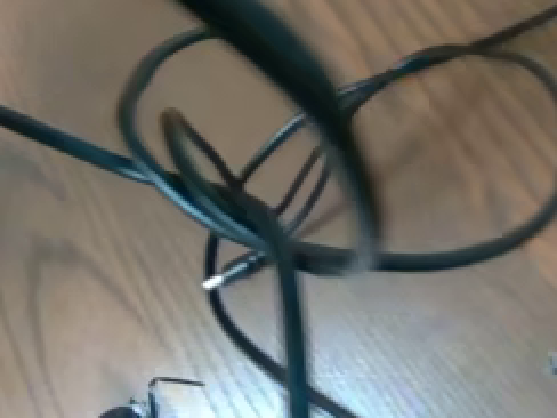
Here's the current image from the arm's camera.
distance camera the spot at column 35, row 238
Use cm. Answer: 48.2 centimeters.
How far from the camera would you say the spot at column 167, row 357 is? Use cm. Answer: 41.8 centimeters.
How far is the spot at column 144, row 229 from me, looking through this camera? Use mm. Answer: 447 millimeters.
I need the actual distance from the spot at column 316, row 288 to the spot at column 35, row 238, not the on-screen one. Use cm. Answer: 19.7 centimeters.
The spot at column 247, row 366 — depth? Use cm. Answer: 39.6 centimeters.
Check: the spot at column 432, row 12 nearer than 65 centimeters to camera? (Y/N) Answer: Y.
